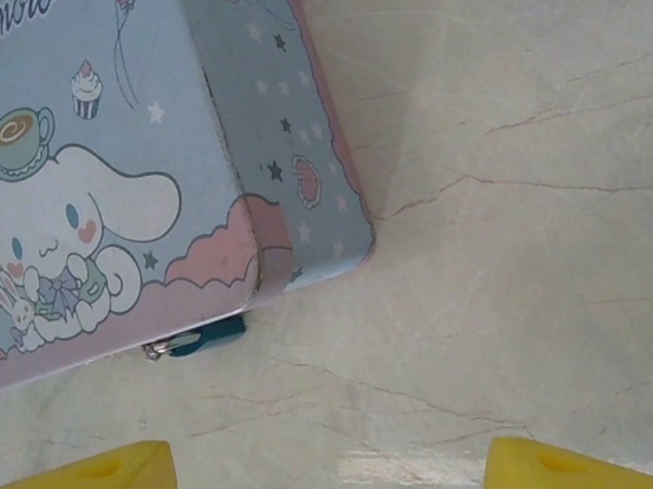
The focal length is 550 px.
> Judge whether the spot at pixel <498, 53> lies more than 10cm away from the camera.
Yes.
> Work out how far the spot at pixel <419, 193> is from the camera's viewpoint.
19.2cm.
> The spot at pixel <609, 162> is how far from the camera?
16.2cm.
